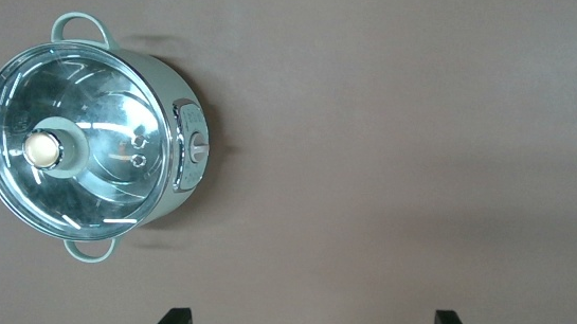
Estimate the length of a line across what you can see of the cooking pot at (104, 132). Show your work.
Actual size: about 26.3 cm
Edges: (15, 213), (165, 63)
Apparent size = sqrt((165 - 15)^2 + (213 - 63)^2) = 212 px
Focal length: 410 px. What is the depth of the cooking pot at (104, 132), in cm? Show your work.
Distance = focal length * actual size / apparent size = 410 * 26.3 / 212 = 50.9 cm
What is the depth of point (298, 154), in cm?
61.5
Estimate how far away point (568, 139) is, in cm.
59.0
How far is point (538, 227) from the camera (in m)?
0.61
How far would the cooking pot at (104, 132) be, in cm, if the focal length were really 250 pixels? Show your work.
Distance = focal length * actual size / apparent size = 250 * 26.3 / 212 = 31.0 cm
